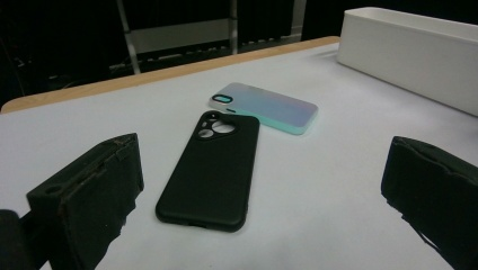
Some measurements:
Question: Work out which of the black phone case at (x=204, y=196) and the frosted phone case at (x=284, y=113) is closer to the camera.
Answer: black phone case

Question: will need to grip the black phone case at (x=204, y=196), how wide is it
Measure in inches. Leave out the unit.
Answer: 2.9

